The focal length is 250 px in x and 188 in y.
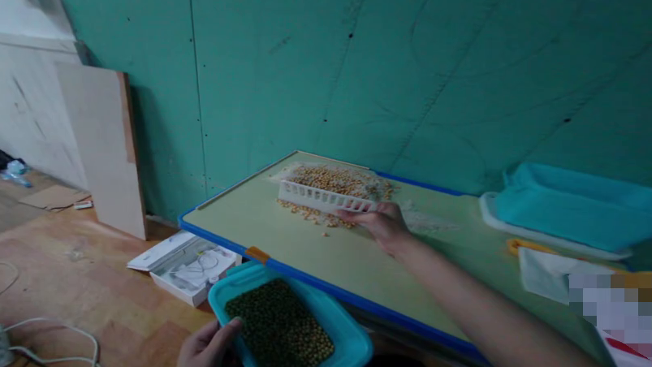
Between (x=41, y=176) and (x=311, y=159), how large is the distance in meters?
2.16

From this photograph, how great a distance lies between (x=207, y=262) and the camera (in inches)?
38.87

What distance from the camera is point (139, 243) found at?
1.09 metres

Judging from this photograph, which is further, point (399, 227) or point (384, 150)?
point (384, 150)

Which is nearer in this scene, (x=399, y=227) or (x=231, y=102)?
(x=399, y=227)

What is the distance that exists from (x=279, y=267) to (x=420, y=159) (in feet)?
1.57

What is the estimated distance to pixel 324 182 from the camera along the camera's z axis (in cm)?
55.4

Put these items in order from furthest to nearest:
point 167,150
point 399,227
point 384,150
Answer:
point 167,150, point 384,150, point 399,227

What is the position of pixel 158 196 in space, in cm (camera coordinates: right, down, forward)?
(-85.9, 8.3, 115.1)

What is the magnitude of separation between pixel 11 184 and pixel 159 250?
4.890 feet

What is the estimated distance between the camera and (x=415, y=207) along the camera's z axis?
0.56 metres

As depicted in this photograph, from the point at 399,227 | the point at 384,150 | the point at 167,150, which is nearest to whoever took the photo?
the point at 399,227

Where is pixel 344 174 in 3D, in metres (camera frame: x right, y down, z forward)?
(0.035, -0.023, 0.599)

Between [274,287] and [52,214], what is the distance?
1603 millimetres

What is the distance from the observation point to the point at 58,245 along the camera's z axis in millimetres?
947

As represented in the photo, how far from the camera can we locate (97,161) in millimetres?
914

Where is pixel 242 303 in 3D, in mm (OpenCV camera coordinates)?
(-131, 256, 366)

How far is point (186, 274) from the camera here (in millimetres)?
910

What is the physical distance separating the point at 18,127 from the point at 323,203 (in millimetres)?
2042

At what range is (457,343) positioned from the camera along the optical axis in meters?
0.29

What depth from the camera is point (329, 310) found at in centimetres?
34.0

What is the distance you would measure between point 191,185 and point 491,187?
0.97 meters
